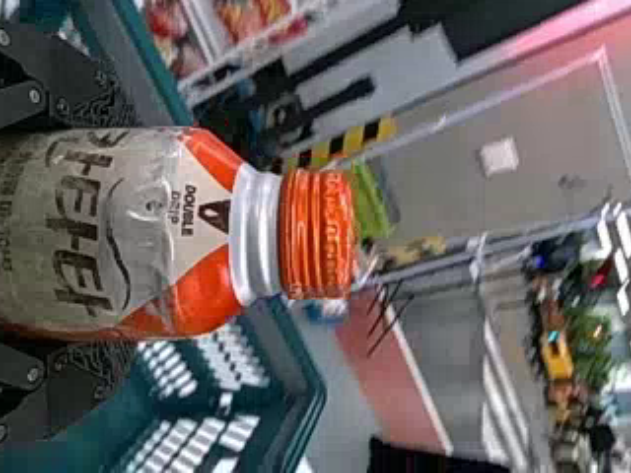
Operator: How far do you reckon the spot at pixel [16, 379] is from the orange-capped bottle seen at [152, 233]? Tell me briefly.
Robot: Just about 5.4 cm.
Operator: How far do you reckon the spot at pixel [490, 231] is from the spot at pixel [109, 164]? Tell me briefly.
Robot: Just about 211.2 cm.
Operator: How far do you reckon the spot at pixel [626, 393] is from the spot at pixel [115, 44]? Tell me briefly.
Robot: Just about 490.4 cm.
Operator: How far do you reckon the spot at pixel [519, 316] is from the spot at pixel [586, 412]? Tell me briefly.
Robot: Just about 110.8 cm.
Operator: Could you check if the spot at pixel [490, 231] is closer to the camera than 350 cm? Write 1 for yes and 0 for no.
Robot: 1
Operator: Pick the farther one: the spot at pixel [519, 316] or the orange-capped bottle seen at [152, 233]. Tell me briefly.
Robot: The spot at pixel [519, 316] is deeper.
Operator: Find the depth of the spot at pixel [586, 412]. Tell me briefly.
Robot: The spot at pixel [586, 412] sits about 411.0 cm away.
